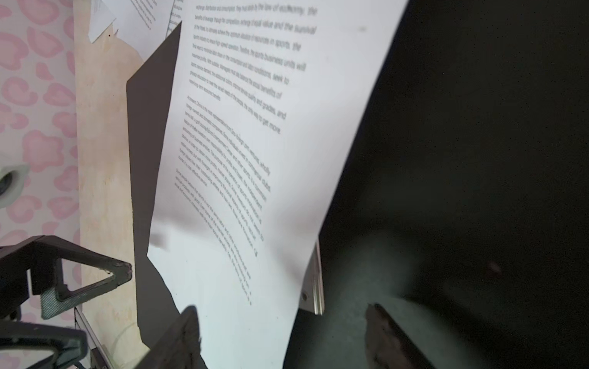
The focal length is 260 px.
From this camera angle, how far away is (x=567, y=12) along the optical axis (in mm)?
75

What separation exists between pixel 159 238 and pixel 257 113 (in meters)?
0.200

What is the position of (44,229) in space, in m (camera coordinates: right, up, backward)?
(-0.595, -0.100, -0.586)

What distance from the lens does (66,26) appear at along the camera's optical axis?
0.591 meters

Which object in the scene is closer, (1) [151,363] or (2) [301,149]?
(1) [151,363]

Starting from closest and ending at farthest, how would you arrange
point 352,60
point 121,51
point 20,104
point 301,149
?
point 352,60
point 301,149
point 121,51
point 20,104

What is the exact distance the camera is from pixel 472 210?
9.3 cm

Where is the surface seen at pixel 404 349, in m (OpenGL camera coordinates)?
(0.030, -0.042, -0.074)

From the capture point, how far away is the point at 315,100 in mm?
101

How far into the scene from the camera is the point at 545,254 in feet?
0.271

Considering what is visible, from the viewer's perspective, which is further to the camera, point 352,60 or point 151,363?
point 352,60

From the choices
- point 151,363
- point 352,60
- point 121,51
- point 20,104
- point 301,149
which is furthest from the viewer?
point 20,104

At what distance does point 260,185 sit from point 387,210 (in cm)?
6.2

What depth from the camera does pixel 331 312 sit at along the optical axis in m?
0.133

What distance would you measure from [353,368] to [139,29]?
1.184 feet

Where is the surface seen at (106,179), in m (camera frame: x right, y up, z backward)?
(-0.307, 0.008, -0.405)

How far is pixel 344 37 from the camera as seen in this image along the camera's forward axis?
8.9 centimetres

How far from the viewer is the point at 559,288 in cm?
8.1

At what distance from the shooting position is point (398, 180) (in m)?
0.108

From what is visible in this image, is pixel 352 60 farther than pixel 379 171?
No

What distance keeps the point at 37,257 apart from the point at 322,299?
0.805 feet

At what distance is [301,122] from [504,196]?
0.073m

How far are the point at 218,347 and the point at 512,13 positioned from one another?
0.235m
